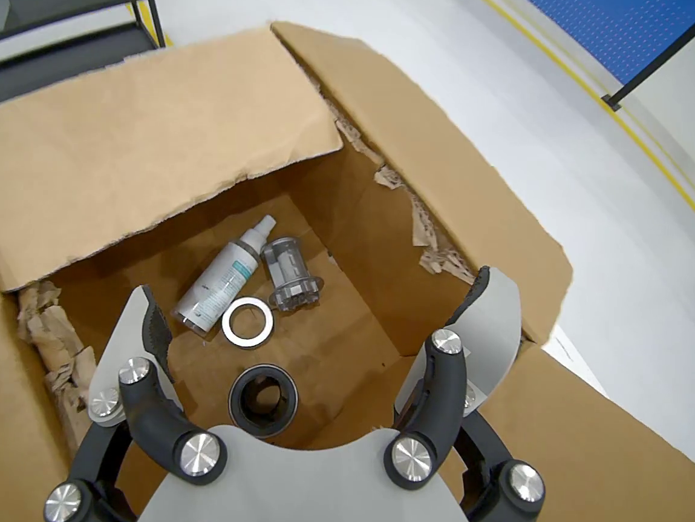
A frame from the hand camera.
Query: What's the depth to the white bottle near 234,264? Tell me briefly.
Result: Its depth is about 284 mm.
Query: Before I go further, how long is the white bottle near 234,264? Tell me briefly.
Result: About 136 mm.
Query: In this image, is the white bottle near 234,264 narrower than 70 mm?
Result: Yep.
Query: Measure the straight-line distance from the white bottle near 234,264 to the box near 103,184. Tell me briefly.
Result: It's about 135 mm.
